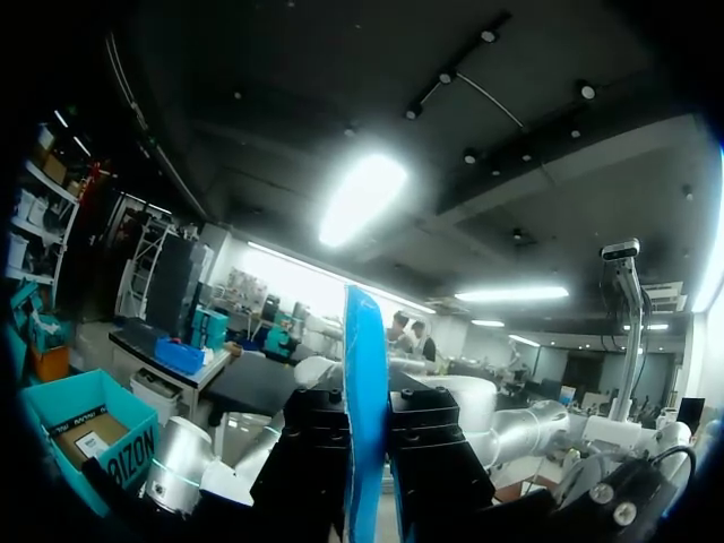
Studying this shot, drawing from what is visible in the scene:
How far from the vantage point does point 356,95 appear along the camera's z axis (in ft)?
4.936

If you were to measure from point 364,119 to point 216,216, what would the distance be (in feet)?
13.742

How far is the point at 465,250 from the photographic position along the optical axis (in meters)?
3.464

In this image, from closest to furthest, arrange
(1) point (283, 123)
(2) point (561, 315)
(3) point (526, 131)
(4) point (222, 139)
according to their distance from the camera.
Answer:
1. (3) point (526, 131)
2. (1) point (283, 123)
3. (4) point (222, 139)
4. (2) point (561, 315)

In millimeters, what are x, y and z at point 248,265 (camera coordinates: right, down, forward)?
(-2865, -323, 5076)

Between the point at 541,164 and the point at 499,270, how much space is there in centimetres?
270.9

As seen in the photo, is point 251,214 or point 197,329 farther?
point 251,214

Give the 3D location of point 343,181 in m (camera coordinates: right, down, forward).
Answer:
(-0.333, -1.182, 2.722)

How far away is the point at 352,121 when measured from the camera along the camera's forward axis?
1.808 meters

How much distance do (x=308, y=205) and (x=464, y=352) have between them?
4.614 metres

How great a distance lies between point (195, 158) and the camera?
263.3 cm

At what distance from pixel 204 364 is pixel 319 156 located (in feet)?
7.463

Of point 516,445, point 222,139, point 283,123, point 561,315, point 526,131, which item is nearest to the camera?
point 516,445

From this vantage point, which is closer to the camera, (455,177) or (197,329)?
(197,329)

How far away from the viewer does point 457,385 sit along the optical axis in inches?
12.56

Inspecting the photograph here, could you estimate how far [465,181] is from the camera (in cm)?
211.8

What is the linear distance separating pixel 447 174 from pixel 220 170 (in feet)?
11.691

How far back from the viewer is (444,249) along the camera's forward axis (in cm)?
366.0

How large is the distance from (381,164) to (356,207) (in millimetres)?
706

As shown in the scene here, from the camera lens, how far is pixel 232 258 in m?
4.992

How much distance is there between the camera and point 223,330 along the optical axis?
171.6cm

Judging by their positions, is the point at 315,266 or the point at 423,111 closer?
the point at 423,111

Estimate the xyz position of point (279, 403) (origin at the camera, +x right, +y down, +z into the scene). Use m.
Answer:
(-0.528, 0.722, 1.184)
